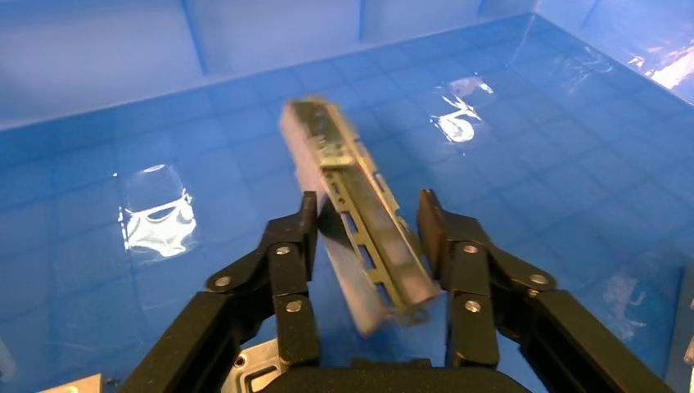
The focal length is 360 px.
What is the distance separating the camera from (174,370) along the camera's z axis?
7.7 centimetres

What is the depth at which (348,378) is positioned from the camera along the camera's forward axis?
70 mm

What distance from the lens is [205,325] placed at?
9.0 centimetres

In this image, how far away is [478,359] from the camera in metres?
0.079

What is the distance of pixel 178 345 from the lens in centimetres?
8.4

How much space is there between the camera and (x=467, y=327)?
8.8cm

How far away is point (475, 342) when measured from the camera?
8.3 centimetres
